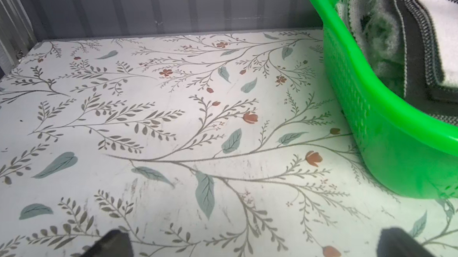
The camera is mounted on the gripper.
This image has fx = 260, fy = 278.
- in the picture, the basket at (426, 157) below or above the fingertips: above
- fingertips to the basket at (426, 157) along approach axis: 6 cm
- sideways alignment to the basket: 11 cm to the right
